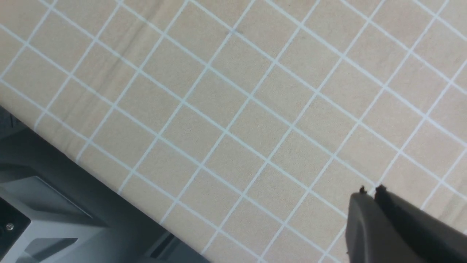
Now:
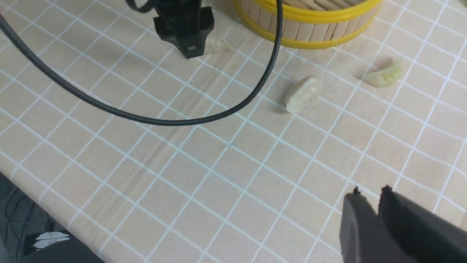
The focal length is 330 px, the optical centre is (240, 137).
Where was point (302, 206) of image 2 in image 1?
[320, 118]
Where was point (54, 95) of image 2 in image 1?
out of view
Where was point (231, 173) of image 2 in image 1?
[234, 71]
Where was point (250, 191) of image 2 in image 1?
[258, 96]
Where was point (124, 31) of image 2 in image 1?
out of view
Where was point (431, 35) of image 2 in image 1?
out of view
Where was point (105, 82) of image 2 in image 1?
out of view
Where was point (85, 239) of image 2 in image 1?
[57, 145]
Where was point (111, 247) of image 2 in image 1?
[89, 155]
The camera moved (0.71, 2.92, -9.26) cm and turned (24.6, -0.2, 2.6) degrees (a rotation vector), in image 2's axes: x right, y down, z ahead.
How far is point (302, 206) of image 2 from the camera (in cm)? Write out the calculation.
Same point in image 1: (320, 118)
Lens distortion: small
With the camera's turn undone = (320, 118) rotated by (-24.6, 0.2, -2.6) degrees = (329, 262)
Disparity in y = 262 - 206 = 56 px
Pixels from centre = 262 - 137 = 125 px
Depth = (focal length × move down - pixels from centre × move ahead) / disparity = (330 × 2.92 - 125 × (-9.26)) / 56 = (963.6 - (-1157.5)) / 56 = 2121.1 / 56 = 37.9 cm
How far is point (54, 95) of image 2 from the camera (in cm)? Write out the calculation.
Same point in image 1: out of view, so can't triangulate
Depth by eye ≈ 43.8 cm
